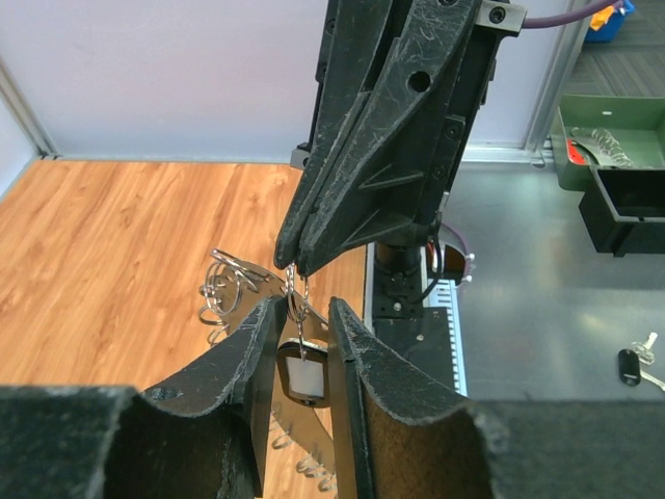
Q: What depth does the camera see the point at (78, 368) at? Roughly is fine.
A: 0.59 meters.
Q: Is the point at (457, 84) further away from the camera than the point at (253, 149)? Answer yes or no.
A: No.
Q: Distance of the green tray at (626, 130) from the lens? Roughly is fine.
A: 0.88 meters.
